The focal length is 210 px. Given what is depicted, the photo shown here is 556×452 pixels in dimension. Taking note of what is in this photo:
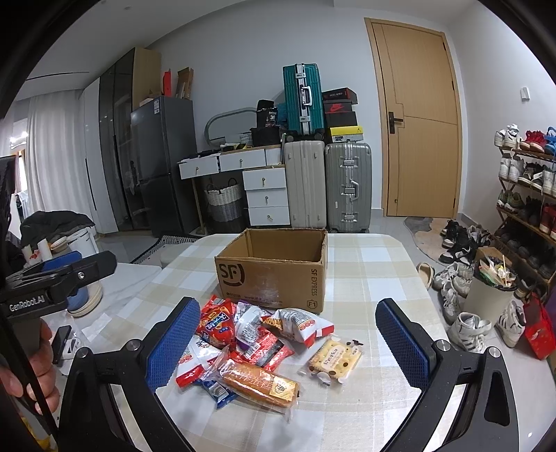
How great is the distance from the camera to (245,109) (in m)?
1.997

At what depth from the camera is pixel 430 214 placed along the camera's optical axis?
2263 mm

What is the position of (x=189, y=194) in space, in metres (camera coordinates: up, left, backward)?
(0.534, 1.118, -2.206)

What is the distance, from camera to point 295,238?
54.3cm

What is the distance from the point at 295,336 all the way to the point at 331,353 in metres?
0.066

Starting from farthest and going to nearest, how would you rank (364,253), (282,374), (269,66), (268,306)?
(269,66), (364,253), (268,306), (282,374)

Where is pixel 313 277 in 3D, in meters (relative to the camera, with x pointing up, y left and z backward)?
(-0.065, -0.047, -0.382)

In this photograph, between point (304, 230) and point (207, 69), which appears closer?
point (304, 230)

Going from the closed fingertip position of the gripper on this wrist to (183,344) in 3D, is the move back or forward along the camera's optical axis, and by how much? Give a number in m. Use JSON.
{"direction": "back", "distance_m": 0.043}

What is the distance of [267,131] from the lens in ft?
5.631

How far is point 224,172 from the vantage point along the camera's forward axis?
1.941m

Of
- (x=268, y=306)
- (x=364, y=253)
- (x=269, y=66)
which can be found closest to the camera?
(x=268, y=306)

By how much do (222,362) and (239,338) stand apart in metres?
0.061

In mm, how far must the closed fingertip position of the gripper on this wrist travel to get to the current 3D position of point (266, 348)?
224

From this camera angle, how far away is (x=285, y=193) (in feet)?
6.125

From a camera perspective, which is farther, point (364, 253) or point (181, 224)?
point (181, 224)

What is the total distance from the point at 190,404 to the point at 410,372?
31.9 centimetres

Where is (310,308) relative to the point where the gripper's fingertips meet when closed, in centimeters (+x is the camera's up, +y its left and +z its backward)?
(-9.9, -4.4, -28.7)

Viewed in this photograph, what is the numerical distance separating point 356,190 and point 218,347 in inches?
67.50

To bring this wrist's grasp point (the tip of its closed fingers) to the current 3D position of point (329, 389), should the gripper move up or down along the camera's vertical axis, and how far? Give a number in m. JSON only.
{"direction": "down", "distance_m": 0.180}

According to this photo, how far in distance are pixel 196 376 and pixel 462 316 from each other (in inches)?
44.11

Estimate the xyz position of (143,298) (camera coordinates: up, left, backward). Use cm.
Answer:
(-15.3, 38.6, -46.1)

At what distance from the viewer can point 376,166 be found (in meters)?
2.120

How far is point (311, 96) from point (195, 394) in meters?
2.007

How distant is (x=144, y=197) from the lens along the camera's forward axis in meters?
2.161

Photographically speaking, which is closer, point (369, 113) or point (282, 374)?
point (282, 374)

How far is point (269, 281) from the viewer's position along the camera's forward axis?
16.13 inches
